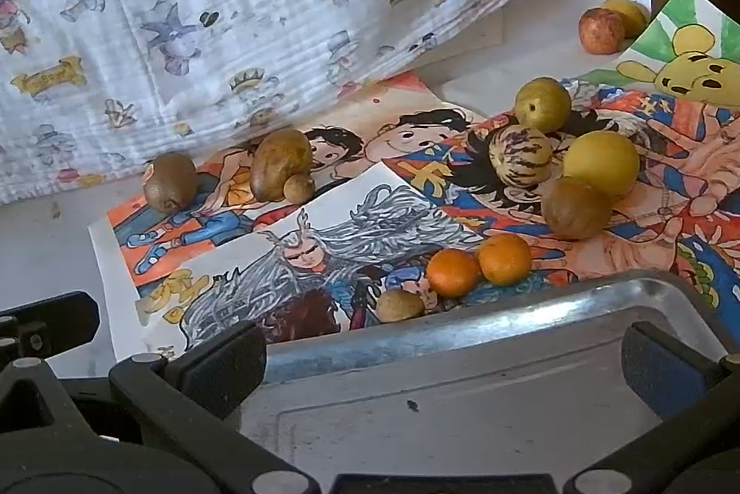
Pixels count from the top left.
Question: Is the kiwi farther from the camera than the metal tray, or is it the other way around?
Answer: The kiwi.

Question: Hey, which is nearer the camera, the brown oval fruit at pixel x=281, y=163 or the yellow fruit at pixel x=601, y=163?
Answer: The yellow fruit.

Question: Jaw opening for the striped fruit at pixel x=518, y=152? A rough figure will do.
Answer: 54mm.

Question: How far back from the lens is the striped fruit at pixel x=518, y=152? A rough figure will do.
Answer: 436mm.

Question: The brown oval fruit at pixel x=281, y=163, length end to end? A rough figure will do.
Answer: 71mm.

